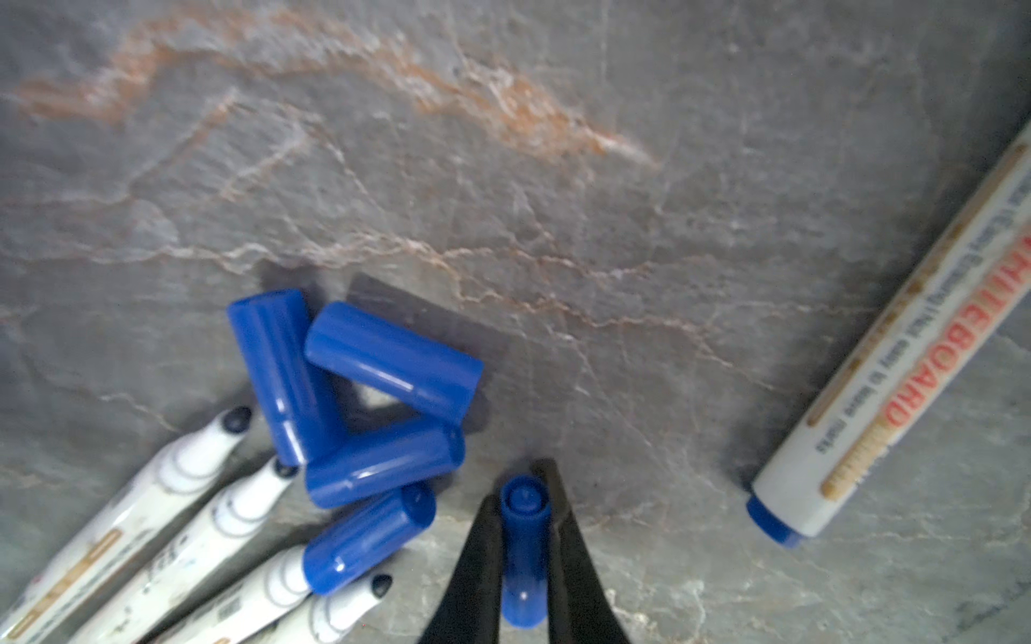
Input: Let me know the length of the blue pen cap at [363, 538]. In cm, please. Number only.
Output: 3.6
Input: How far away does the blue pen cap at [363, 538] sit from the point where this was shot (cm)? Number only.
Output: 8.7
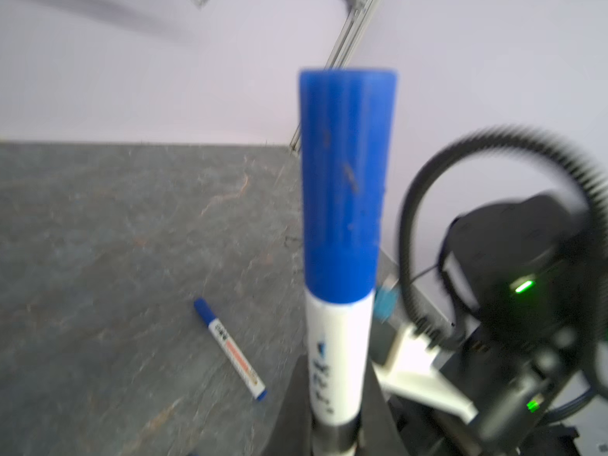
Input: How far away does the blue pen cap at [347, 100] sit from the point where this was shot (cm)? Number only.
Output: 3.4
